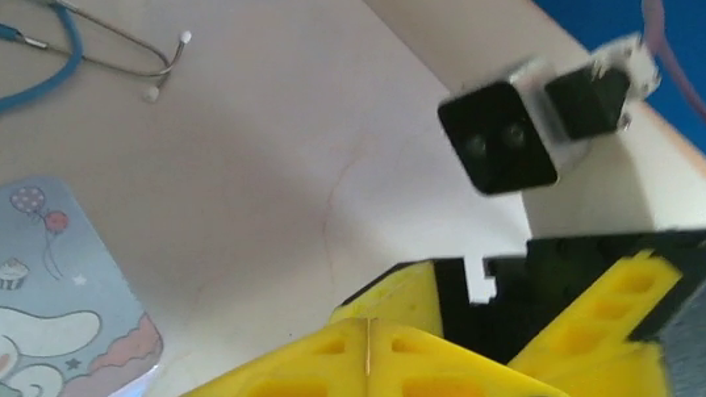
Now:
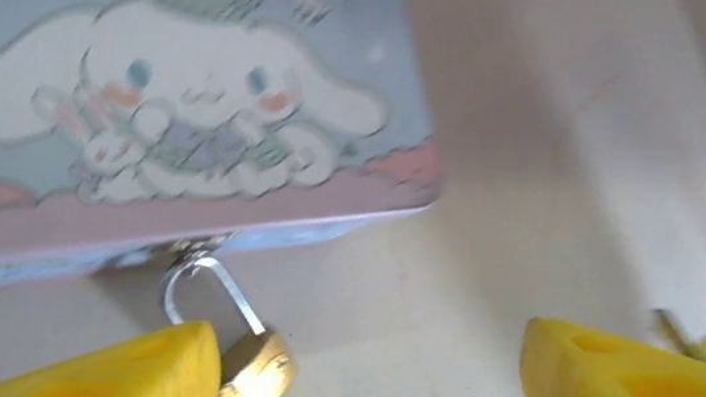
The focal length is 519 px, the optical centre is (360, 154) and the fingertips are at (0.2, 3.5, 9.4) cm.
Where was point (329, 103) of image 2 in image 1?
[45, 340]
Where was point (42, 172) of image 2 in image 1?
out of view
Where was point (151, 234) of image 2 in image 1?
out of view
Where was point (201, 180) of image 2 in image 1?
out of view
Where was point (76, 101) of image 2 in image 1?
out of view
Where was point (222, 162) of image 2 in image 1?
out of view
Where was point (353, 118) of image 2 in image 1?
[69, 340]
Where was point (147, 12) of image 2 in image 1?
out of view
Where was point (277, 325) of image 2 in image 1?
out of view
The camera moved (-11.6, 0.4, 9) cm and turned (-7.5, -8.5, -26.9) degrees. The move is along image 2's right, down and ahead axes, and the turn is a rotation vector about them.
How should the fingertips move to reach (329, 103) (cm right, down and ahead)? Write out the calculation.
Match in image 1: (45, 340)
Lens distortion: small
Without the rotation = (45, 340) rotated by (7.5, 8.5, 26.9) degrees = (116, 129)
Disparity in x = 116 - 329 = -213 px
Pixels from centre = 116 - 360 = -244 px
Depth = (focal length * move right - pixels from centre * move ahead) / disparity = (519 * (-11.6) - (-244) * 9) / (-213) = (-6020.4 - (-2196)) / (-213) = -3824.4 / (-213) = 18.0 cm
Right of the camera = (x - centre x) * depth / focal length = (329 - 360) * 18.0 / 519 = -1.1 cm
Down from the camera = (y - centre y) * depth / focal length = (103 - 154) * 18.0 / 519 = -1.8 cm
Offset = (right, down, depth) - fingertips = (-1.1, -1.8, 18.0) - (0.2, 3.5, 9.4) = (-1.3, -5.3, 8.6) cm
Is that point where the fingertips would close? no
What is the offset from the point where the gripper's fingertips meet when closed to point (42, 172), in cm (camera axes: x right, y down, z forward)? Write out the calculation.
Match in image 1: out of view, so can't triangulate
Estimated depth: about 12.3 cm
Right of the camera = (x - centre x) * depth / focal length = (42 - 360) * 12.3 / 519 = -7.5 cm
Down from the camera = (y - centre y) * depth / focal length = (172 - 154) * 12.3 / 519 = 0.4 cm
Offset = (right, down, depth) - fingertips = (-7.5, 0.4, 12.3) - (0.2, 3.5, 9.4) = (-7.7, -3.1, 2.9) cm
Is that point where the fingertips would close? no
